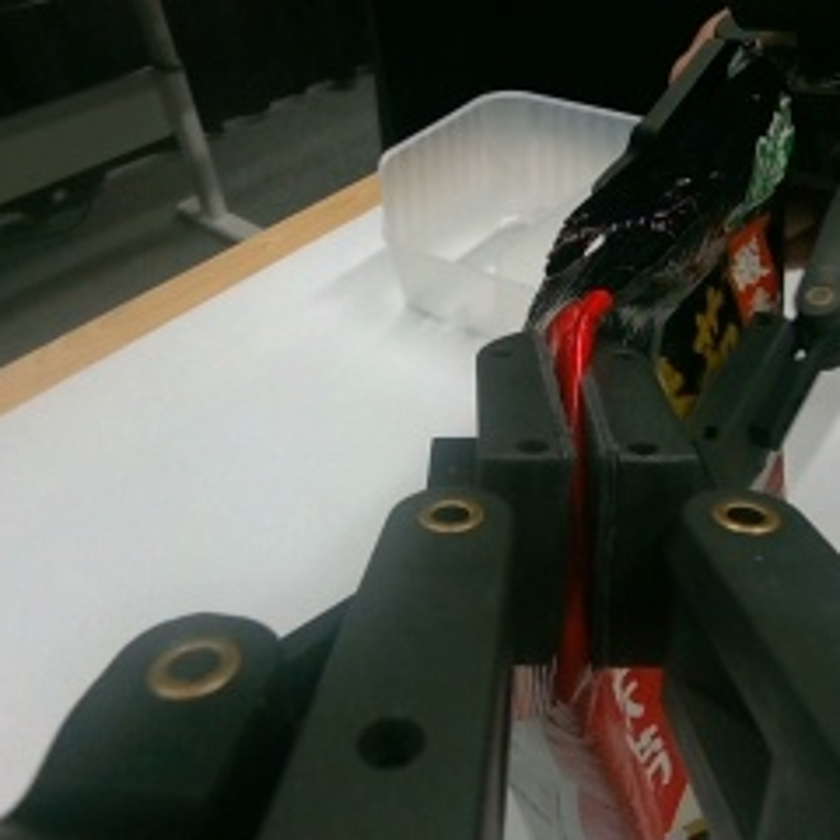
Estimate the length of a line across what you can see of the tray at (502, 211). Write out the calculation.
Actual size ≈ 16.7 cm
Opposite edges: (410, 309), (536, 94)
Size in pixels = √((536 − 410)² + (309 − 94)²) = 249 px
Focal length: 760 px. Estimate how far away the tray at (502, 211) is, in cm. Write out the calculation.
Depth = focal length × actual size / size in pixels = 760 × 16.7 / 249 = 51.0 cm
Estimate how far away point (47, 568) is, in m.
0.342
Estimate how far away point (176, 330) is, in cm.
47.7
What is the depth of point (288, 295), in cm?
50.2
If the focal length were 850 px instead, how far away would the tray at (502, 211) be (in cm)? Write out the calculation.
Depth = focal length × actual size / size in pixels = 850 × 16.7 / 249 = 57.0 cm
